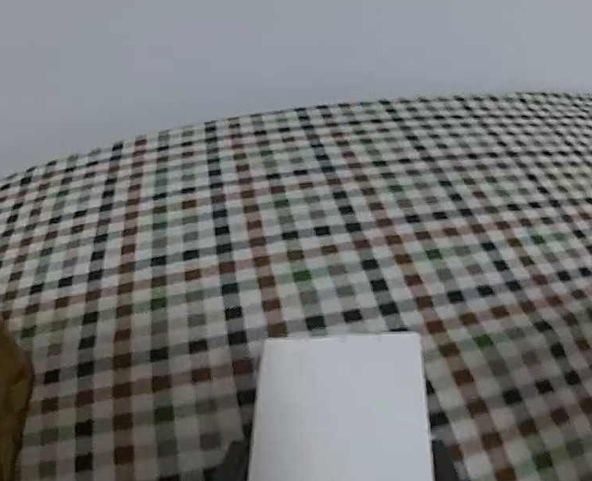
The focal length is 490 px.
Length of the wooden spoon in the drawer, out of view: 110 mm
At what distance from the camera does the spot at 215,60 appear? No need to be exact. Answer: 25 centimetres
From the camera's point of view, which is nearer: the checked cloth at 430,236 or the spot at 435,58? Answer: the checked cloth at 430,236
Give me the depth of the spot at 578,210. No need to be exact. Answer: 20 centimetres
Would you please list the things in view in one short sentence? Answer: I can see a checked cloth, a white rectangular object, part of a brownish-gold object at the left edge, and a plain pale grey area at the top.
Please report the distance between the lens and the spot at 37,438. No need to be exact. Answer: 11 centimetres
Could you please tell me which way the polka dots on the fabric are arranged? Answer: It's checked, not polka-dotted.
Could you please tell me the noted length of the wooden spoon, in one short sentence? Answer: The wooden spoon is noted as 110 mm long.
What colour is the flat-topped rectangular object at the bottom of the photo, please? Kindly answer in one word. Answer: White
